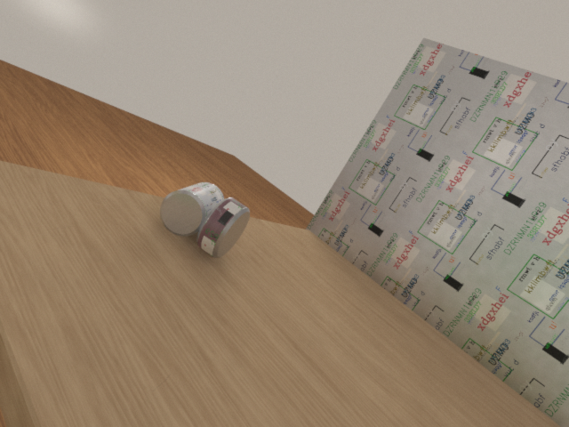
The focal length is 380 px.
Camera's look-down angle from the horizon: 11°
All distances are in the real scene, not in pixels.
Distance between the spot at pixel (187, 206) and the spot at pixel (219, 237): 2.7 inches
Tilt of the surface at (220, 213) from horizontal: 53°
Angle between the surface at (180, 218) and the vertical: 0°
